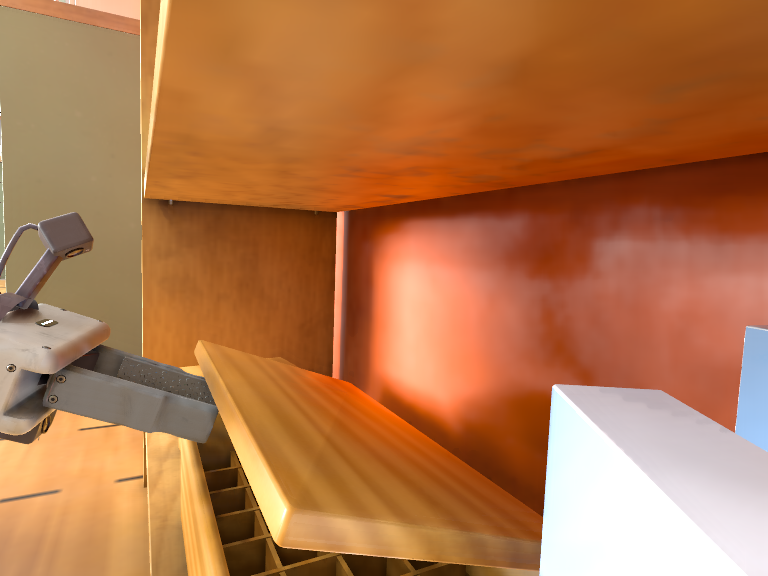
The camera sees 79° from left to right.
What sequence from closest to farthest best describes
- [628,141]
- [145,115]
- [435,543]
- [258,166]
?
[435,543] < [628,141] < [258,166] < [145,115]

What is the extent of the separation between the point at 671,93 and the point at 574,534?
0.461 ft

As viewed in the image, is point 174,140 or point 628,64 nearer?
point 628,64

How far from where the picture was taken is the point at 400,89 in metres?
0.161

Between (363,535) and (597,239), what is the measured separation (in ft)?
0.868

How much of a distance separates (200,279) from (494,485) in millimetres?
510

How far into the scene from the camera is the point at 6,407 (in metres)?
0.240

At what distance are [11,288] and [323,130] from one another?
1.272m

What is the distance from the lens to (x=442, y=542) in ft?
0.608

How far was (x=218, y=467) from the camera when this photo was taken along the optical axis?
1.415 feet

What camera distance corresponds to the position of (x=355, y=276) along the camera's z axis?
0.715m

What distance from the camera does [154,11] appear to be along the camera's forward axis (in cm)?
59.9

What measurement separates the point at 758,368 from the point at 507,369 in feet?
0.787

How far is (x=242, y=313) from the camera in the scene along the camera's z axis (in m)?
0.685

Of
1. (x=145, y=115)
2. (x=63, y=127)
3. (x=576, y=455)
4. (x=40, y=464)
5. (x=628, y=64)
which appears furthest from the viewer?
(x=63, y=127)

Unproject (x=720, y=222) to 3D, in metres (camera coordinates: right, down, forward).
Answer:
(0.192, -0.037, 0.266)

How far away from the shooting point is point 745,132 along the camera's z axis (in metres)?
0.199

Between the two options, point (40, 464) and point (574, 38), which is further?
point (40, 464)

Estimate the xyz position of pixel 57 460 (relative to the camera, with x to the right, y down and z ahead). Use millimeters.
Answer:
(-500, 264, 716)

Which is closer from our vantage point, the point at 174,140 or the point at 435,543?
the point at 435,543

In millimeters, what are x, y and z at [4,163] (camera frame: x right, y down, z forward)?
(-902, -296, 1110)

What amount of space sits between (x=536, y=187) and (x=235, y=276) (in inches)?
17.77

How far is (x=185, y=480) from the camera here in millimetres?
370
